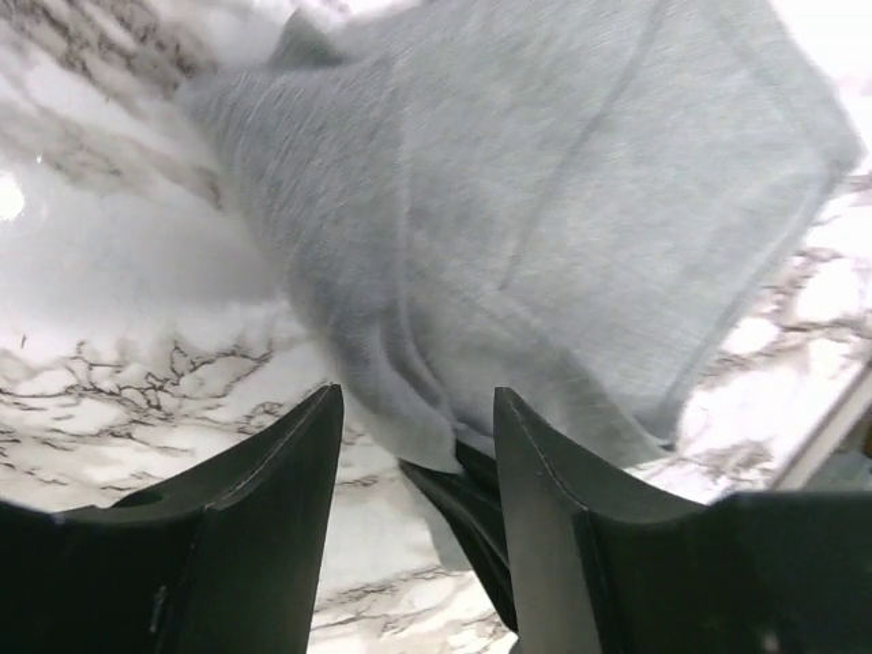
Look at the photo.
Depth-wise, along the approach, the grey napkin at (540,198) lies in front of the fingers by 0.081 meters.
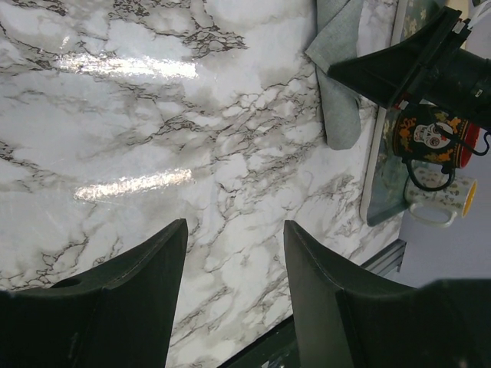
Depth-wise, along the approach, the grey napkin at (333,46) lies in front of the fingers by 0.254 meters.
